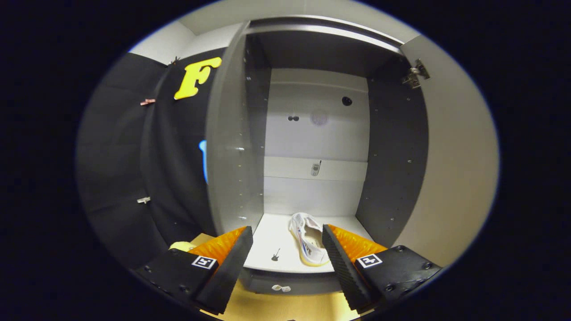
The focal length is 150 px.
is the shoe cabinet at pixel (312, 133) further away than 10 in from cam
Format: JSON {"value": true}
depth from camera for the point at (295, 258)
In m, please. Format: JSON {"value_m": 0.27}
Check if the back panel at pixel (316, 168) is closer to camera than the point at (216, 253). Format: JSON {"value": false}
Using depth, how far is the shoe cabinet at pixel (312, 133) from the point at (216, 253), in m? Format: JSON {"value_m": 0.44}
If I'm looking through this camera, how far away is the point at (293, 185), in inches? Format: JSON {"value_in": 19}
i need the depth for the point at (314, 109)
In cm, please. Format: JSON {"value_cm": 44}
